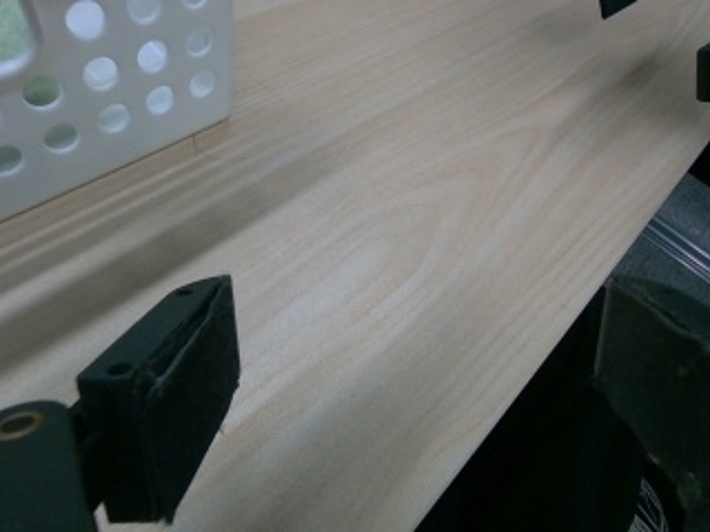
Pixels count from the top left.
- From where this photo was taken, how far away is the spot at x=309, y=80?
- About 0.205 m
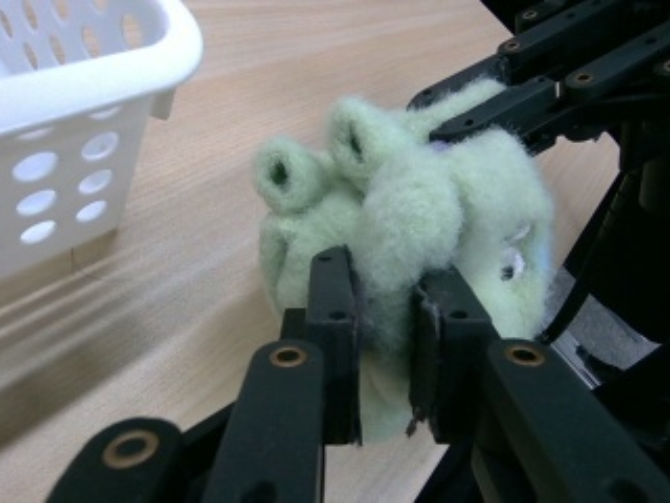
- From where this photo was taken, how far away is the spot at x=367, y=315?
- About 0.091 m
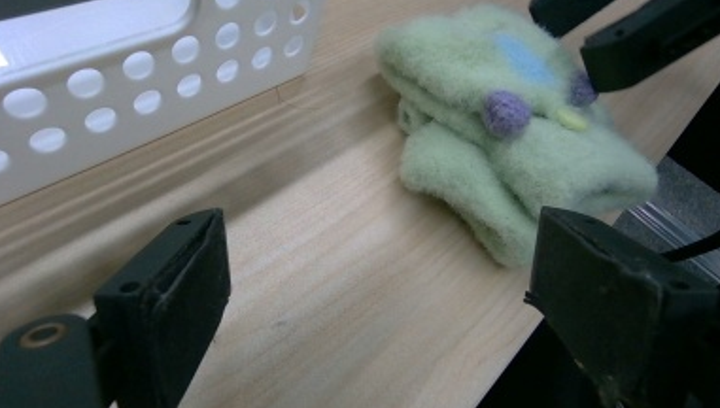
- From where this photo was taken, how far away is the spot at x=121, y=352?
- About 0.062 m
